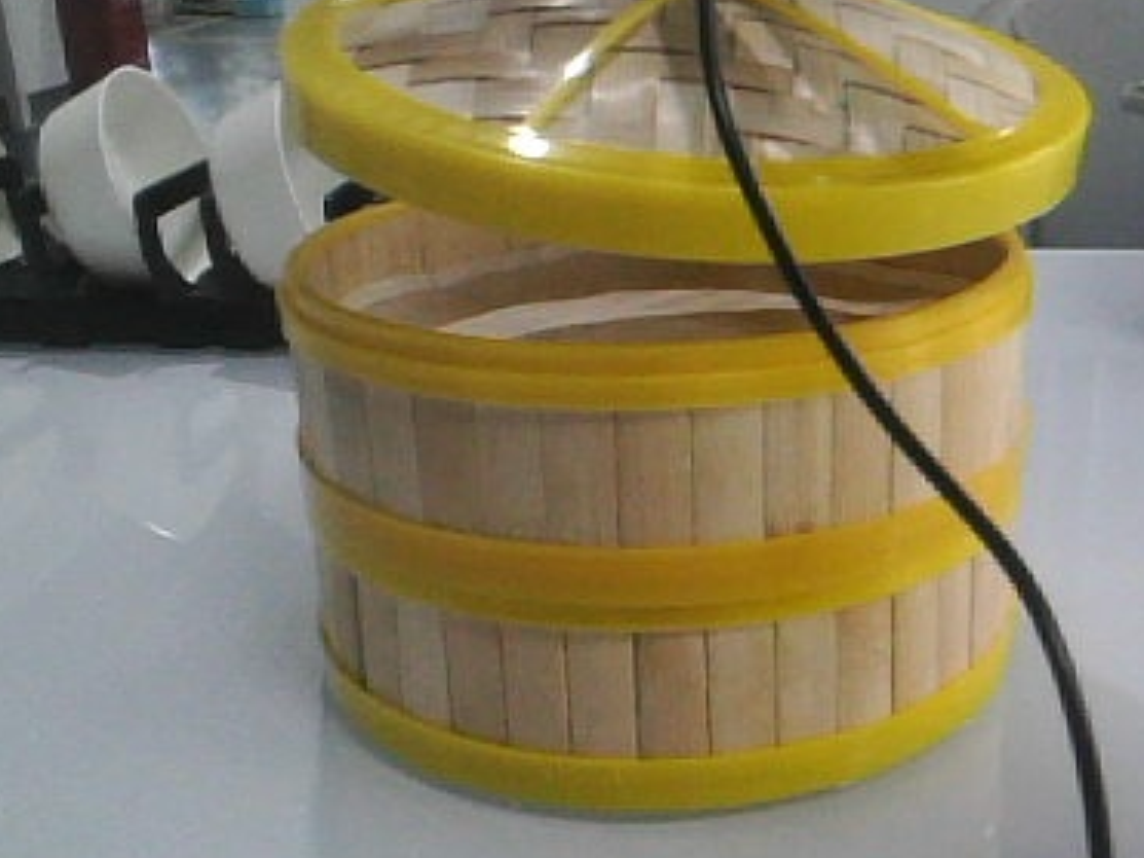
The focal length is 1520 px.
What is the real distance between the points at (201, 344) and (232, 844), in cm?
43.5
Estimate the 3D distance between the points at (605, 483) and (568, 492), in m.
0.009
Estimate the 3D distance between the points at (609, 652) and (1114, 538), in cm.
24.9
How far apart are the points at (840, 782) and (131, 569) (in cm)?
29.3
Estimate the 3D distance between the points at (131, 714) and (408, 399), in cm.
16.0
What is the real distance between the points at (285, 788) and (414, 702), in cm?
4.6
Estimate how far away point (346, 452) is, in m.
0.40
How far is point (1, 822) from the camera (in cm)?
40.5
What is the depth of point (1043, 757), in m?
0.43
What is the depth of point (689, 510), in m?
0.37
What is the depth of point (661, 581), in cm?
37.3
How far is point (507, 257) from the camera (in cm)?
53.6
